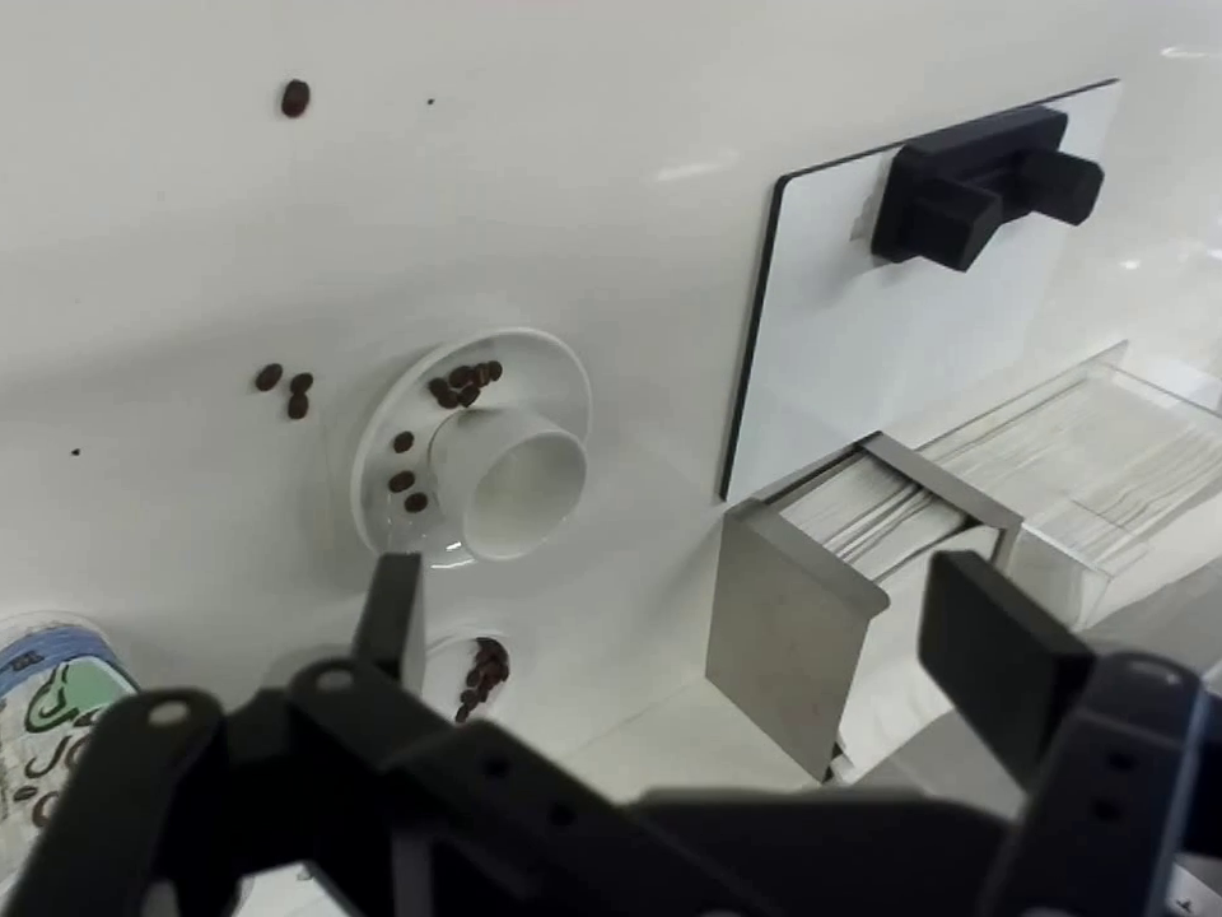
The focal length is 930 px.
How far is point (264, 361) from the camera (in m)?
0.34
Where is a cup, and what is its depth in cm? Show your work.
Pixel: (504, 460)
Endpoints: (507, 408), (507, 559)
Size in the image = 559 − 408 = 151 px
Real size ≈ 7.0 cm
Distance from the camera = focal length × real size / size in the image = 930 × 7.0 / 151 = 43.1 cm
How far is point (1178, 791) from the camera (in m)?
0.09
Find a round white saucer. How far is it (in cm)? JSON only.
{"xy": [544, 377], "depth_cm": 42.1}
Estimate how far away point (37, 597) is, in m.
0.34
